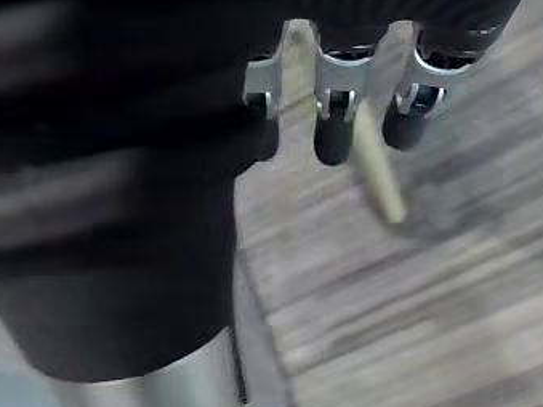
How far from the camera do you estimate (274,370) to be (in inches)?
24.61

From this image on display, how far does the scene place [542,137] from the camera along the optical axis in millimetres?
634

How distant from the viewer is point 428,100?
0.560ft

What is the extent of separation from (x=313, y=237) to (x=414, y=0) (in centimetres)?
64.6

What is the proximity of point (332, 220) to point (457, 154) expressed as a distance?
0.632ft

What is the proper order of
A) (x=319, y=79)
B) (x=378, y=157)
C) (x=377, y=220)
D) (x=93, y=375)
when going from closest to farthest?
(x=93, y=375)
(x=319, y=79)
(x=378, y=157)
(x=377, y=220)

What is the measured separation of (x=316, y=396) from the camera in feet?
2.054

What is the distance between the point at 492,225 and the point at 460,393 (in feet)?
0.708

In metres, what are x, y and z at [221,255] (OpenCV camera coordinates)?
(-0.007, 0.007, 0.069)

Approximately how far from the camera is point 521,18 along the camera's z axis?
70.6cm

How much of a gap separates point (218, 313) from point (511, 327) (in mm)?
588

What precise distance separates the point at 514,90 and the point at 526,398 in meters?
0.402

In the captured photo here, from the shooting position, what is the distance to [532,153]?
63.1 centimetres

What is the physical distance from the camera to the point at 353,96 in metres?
0.173

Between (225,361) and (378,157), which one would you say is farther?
(378,157)

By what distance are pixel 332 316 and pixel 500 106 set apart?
0.364 meters

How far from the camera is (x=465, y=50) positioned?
119mm

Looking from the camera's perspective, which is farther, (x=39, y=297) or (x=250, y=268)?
(x=250, y=268)

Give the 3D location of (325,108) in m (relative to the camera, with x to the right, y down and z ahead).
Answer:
(0.020, -0.034, 0.180)

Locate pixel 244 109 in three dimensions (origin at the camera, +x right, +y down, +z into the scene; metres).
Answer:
(-0.003, -0.012, 0.064)

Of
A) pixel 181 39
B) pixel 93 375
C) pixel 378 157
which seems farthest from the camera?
pixel 378 157

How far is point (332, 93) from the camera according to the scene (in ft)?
0.558
